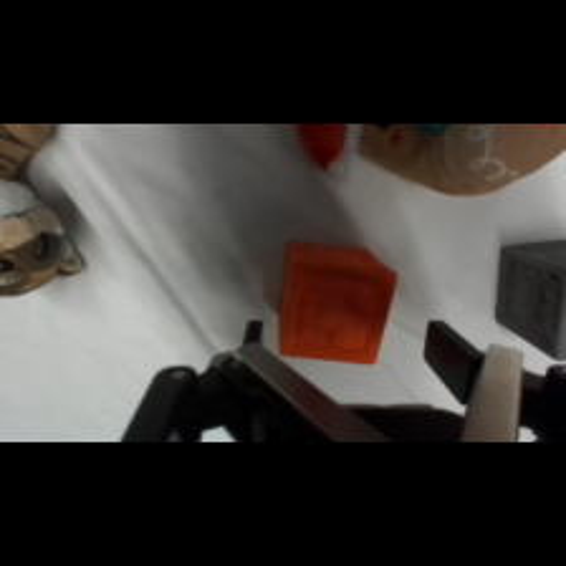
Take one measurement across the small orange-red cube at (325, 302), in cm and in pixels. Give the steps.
Actual size: about 5.7 cm
Endpoints: (282, 297), (387, 310)
Size in pixels = sqrt((387 - 282)^2 + (310 - 297)^2) = 106 px
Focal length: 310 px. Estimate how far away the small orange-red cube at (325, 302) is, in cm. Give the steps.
Depth = focal length * actual size / size in pixels = 310 * 5.7 / 106 = 16.7 cm
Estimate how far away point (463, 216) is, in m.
0.20
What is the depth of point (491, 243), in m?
0.20
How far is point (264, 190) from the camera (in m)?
0.19
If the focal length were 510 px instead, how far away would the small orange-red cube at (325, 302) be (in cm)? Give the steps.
Depth = focal length * actual size / size in pixels = 510 * 5.7 / 106 = 27.4 cm
